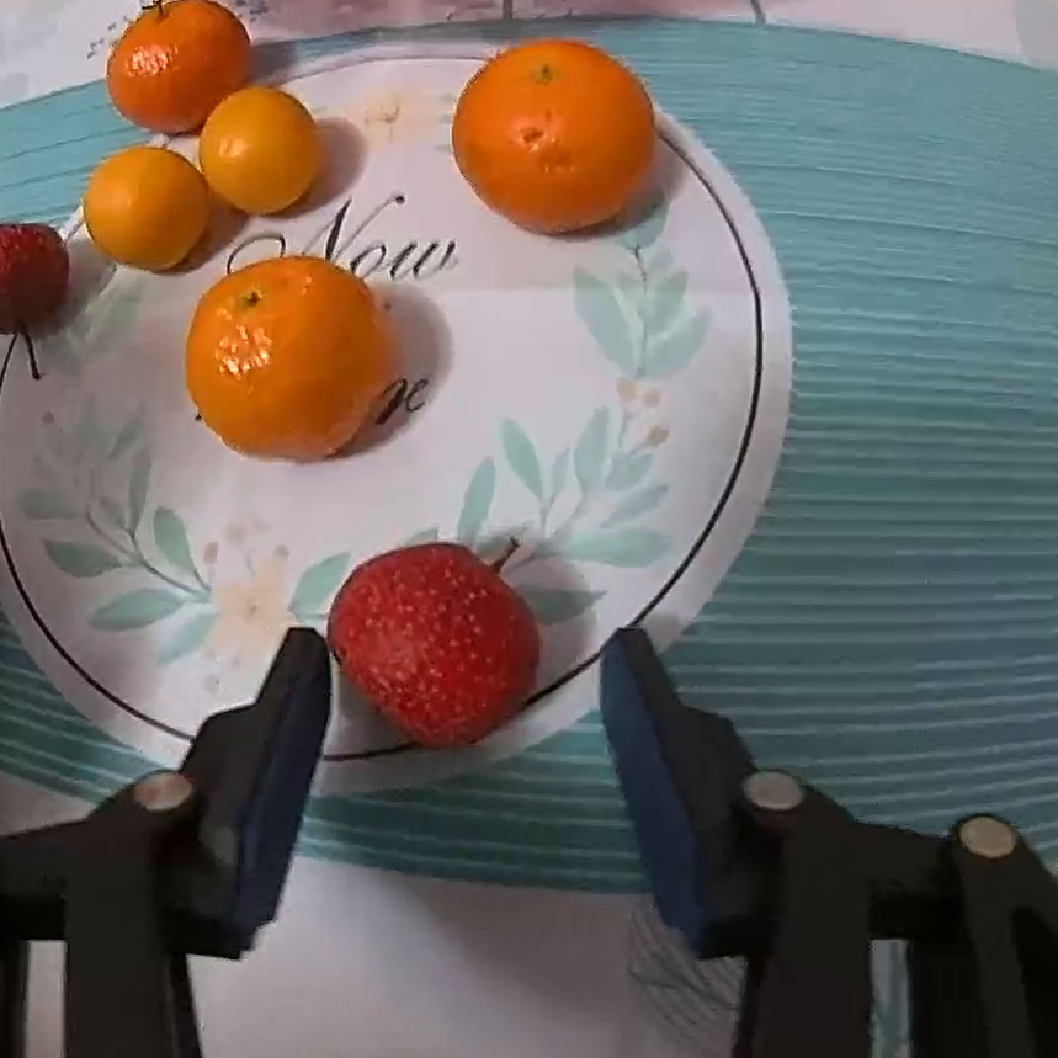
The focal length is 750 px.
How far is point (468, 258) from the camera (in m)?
0.17
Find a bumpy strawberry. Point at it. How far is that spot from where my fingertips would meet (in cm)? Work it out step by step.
Where the fingertips would meet: at (471, 656), depth: about 12.9 cm
Bumpy strawberry: at (436, 644), depth: about 10.7 cm
Forward = object depth - fingertip depth = 10.7 - 12.9 = -2.2 cm
Right of the fingertips: about -0.5 cm
Down from the fingertips: about -0.8 cm
Distance = sqrt(forward^2 + right^2 + down^2) = sqrt((-2.2)^2 + (-0.5)^2 + (-0.8)^2) = 2.4 cm
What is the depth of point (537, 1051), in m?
0.10
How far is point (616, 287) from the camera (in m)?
0.16
